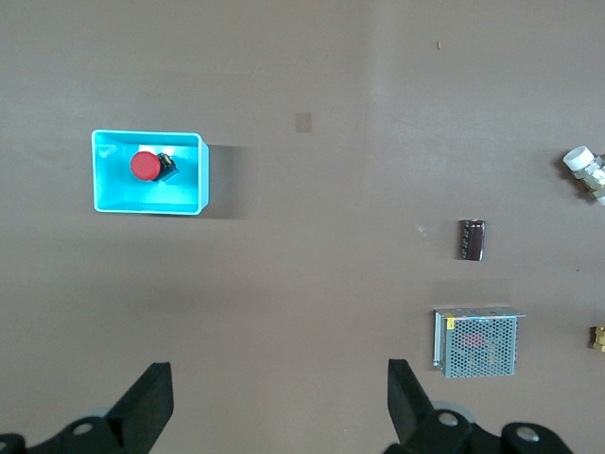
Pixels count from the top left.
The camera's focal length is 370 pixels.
1. Range to the point at (83,388) in cm?
59.8cm
2. From where this photo was taken, how far away is the point at (503,239) in cm?
57.9cm
3. What's the 3D distance the point at (78,358) to the point at (353,351) in cm?
44.7cm
4. Estimate the distance that separates the point at (83,388) and the point at (149,234). (Unit: cm)
28.4cm
5. depth of the point at (184,270)
(Unit: cm)
57.6cm
6. Along the viewing direction, how far away is the point at (78,358) in cm?
59.1cm
7. Give me the depth of the point at (149,234). (Unit: cm)
56.8cm
